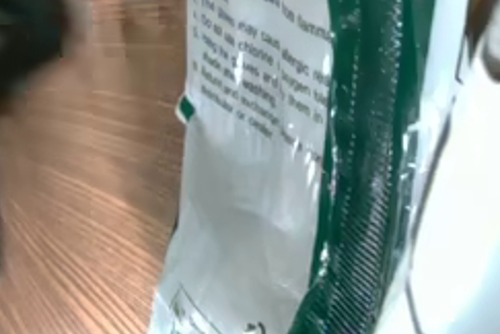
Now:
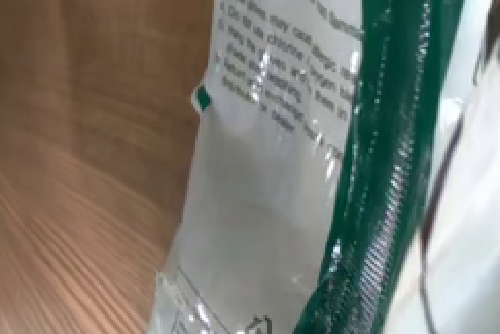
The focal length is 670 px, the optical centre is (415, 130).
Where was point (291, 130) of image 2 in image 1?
[269, 136]
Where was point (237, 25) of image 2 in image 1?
[209, 33]
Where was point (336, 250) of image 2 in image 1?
[324, 253]
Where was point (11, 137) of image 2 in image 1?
[20, 166]
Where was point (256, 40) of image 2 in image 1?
[227, 47]
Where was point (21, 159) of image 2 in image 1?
[32, 187]
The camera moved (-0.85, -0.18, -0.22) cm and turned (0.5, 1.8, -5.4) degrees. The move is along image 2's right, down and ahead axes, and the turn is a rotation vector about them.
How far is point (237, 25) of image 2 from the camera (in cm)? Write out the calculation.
In image 1: (209, 33)
Lens distortion: small
Corrected for the turn = (209, 33) rotated by (-0.5, -1.8, 5.4) degrees = (196, 18)
Disparity in x = 196 - 237 = -41 px
Pixels from centre = 196 - 415 = -219 px
Depth = (focal length · move right - pixels from centre · move ahead) / disparity = (670 · (-0.85) - (-219) · (-0.22)) / (-41) = (-569.5 - 48.18) / (-41) = -617.68 / (-41) = 15.1 cm
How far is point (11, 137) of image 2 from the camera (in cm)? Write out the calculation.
In image 1: (20, 166)
Lens distortion: small
Corrected for the turn = (20, 166) rotated by (-0.5, -1.8, 5.4) degrees = (-11, 134)
Disparity in x = -11 - 11 = -22 px
Pixels from centre = -11 - 415 = -426 px
Depth = (focal length · move right - pixels from centre · move ahead) / disparity = (670 · (-0.85) - (-426) · (-0.22)) / (-22) = (-569.5 - 93.72) / (-22) = -663.22 / (-22) = 30.1 cm
